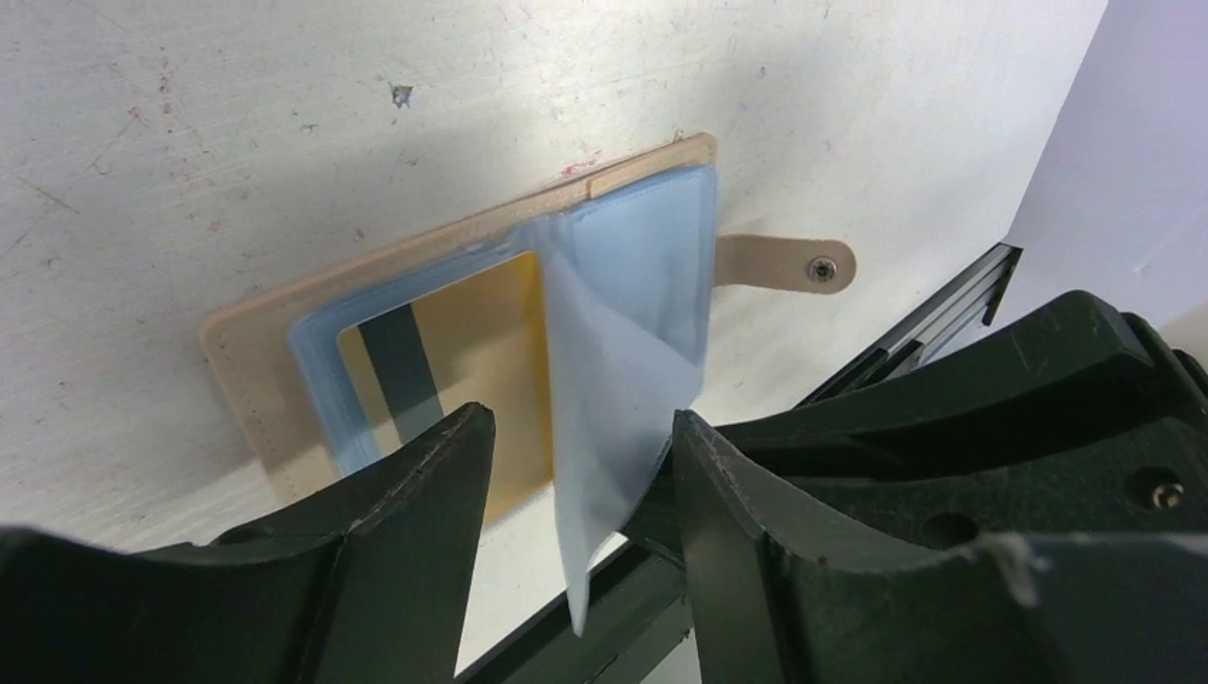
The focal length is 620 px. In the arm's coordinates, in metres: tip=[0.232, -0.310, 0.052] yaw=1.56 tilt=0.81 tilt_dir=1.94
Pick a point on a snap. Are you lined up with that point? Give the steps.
Snap: pixel (784, 264)
Spot straight below the gripper: (484, 350)
Offset right in the image ≈ 0.115 m
Offset up in the image ≈ -0.005 m (measured in the arm's xy plane; from this camera angle, the point appears above the landing spot)
Image right, in the arm's axes = (cos(yaw), sin(yaw)) = (cos(1.56), sin(1.56)) = (0.011, 1.000)
Image up, in the arm's axes = (-sin(yaw), cos(yaw)) = (-1.000, 0.011)
Move = offset right · image right + offset up · image up = 0.115 · (0.011, 1.000) + (-0.005) · (-1.000, 0.011) = (0.006, 0.115) m
Target = tip + move = (0.232, -0.310) + (0.006, 0.115) = (0.238, -0.195) m
Length of the move = √(0.006² + 0.115²) = 0.115 m
Lined up (within 0.02 m)? 0.115 ≥ 0.02, so no
